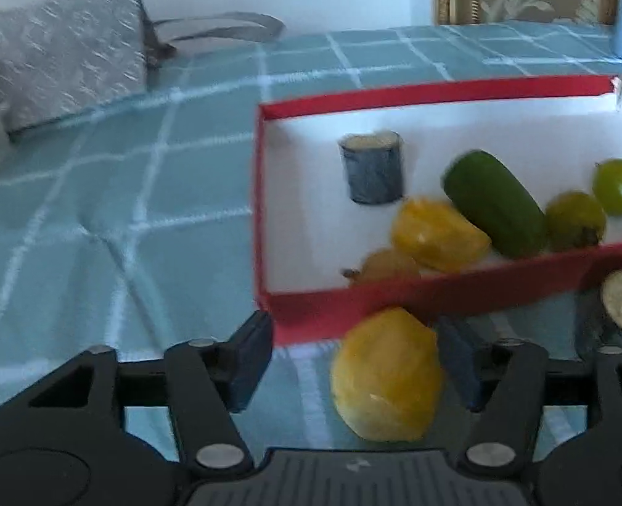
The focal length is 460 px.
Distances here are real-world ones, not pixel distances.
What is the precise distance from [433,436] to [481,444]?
10.2 cm

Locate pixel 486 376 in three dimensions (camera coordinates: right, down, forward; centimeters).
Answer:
(3.8, 2.8, 9.4)

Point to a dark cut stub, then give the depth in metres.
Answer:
(371, 170), 0.247 metres

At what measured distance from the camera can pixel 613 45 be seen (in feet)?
1.588

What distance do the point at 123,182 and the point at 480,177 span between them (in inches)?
9.51

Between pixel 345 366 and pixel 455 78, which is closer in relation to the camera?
pixel 345 366

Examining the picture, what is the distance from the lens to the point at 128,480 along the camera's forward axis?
0.056 m

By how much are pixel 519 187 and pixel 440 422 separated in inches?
4.95

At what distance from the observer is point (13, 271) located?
0.249 m

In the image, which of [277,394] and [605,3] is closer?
[277,394]

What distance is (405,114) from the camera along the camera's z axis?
1.057 feet

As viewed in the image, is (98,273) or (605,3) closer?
(98,273)

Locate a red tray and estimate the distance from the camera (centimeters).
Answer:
(516, 293), 18.4 centimeters

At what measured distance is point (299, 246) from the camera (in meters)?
0.244

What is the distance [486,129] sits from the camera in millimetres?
319

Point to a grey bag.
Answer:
[47, 62]

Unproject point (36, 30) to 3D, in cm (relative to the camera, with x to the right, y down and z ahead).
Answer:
(-29.1, -21.7, 37.4)

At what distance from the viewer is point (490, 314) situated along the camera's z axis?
19.4 centimetres

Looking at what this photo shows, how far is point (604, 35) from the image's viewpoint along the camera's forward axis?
54.5 centimetres

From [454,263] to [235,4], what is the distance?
0.641 m
